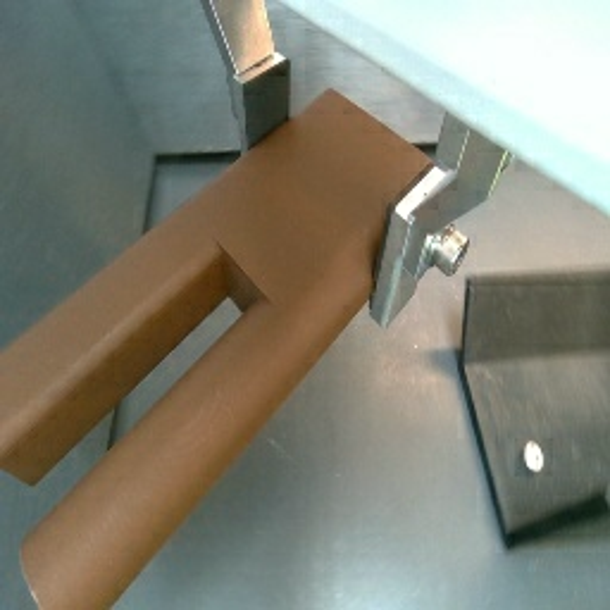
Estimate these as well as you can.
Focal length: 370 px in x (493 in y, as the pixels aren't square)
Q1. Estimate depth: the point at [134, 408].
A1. 0.223 meters.

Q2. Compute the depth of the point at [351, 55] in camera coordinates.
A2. 0.288 meters.

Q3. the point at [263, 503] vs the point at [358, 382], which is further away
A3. The point at [358, 382].

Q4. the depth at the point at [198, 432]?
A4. 0.107 meters.

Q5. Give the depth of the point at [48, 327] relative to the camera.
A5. 0.120 meters.

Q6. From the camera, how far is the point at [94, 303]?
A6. 0.124 meters.

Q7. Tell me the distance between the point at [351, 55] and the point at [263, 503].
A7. 0.250 meters.

